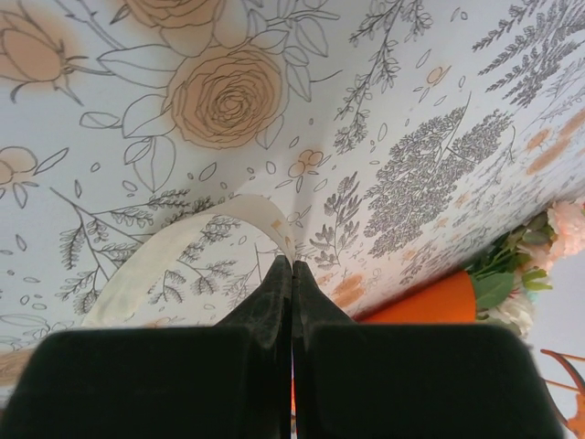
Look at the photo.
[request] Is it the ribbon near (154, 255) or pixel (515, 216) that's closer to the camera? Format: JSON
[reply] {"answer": "ribbon near (154, 255)"}
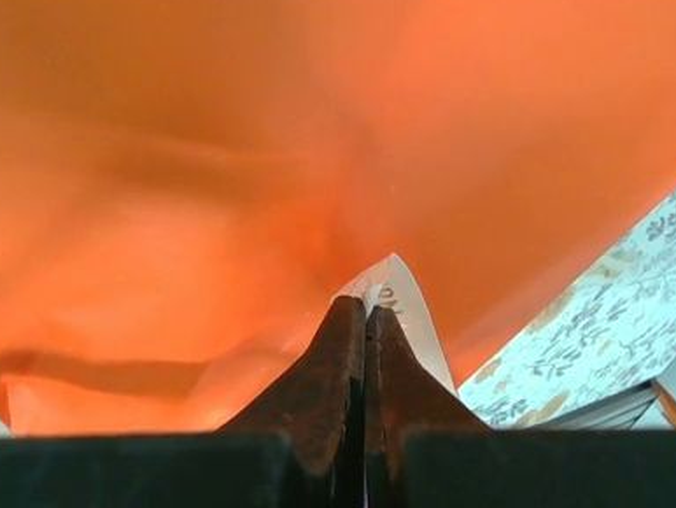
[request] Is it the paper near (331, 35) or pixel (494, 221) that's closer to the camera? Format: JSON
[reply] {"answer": "paper near (331, 35)"}
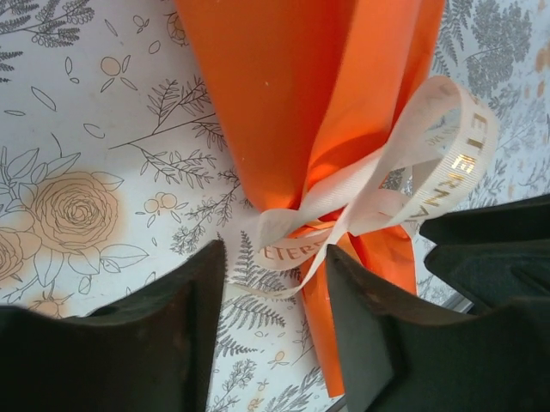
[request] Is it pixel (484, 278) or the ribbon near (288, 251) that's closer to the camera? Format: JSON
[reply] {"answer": "pixel (484, 278)"}
